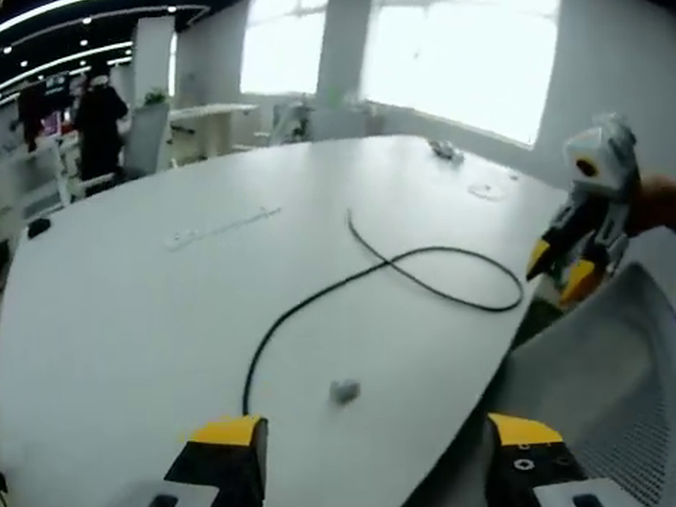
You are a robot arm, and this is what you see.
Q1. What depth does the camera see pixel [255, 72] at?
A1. 373 centimeters

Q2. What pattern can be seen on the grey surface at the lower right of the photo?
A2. Rows of small perforations

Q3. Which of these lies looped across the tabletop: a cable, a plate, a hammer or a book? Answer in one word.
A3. Cable

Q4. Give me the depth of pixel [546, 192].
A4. 134 centimeters

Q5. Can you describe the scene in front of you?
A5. You are looking over a large white table in a bright indoor workspace, with a few small items scattered on its top. Another gripper is visible on the right, and a person in dark clothes stands in the background on the left. Bright windows light the wall behind the table.

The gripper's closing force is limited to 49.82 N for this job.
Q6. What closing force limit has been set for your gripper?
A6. 49.82 N

